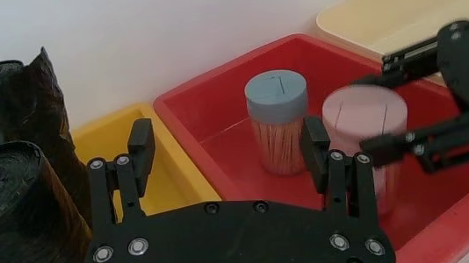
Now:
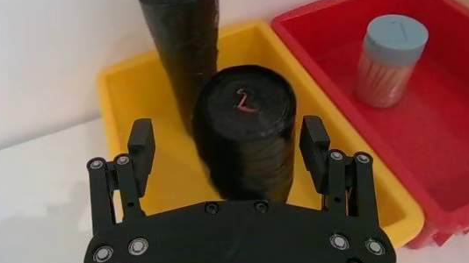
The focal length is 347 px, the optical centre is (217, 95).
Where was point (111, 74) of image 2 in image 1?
out of view
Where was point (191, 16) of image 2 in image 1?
[2, 102]
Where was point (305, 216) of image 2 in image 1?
on the gripper
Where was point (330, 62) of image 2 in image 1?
[235, 135]
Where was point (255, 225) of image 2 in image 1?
on the gripper
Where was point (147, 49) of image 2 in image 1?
hidden
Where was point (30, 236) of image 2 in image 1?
out of view
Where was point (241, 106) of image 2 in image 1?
out of view
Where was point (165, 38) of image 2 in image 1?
out of view
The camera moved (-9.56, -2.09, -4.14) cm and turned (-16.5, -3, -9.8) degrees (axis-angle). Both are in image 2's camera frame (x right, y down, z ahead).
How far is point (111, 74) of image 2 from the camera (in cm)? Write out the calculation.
Match in image 1: out of view, so can't triangulate
Depth ≈ 34.8 cm
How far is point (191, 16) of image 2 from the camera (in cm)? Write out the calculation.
Match in image 1: (2, 102)
Lens distortion: small
With the camera's turn undone = (2, 102) rotated by (16.5, 3, 9.8) degrees = (27, -35)
Disparity in x = 27 − 191 = -164 px
Pixels from centre = 27 − 217 = -190 px
Depth = (focal length × move right − pixels from centre × move ahead) ÷ disparity = (347 × (-9.56) − (-190) × (-4.14)) ÷ (-164) = (-3317.32 − 786.6) ÷ (-164) = -4103.92 ÷ (-164) = 25.0 cm
